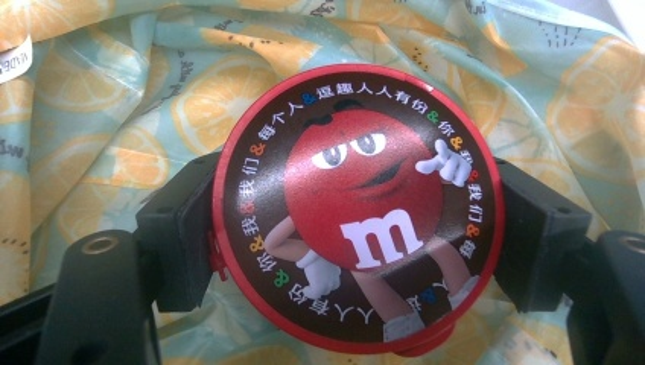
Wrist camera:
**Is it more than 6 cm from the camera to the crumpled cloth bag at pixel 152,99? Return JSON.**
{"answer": true}

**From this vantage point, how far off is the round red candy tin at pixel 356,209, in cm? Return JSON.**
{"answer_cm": 7.7}

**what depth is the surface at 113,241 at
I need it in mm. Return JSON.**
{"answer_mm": 69}

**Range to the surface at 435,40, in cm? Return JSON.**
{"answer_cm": 14.2}

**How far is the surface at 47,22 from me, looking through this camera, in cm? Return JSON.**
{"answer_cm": 9.8}

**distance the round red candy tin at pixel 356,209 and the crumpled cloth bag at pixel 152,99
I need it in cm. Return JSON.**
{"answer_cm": 10.8}

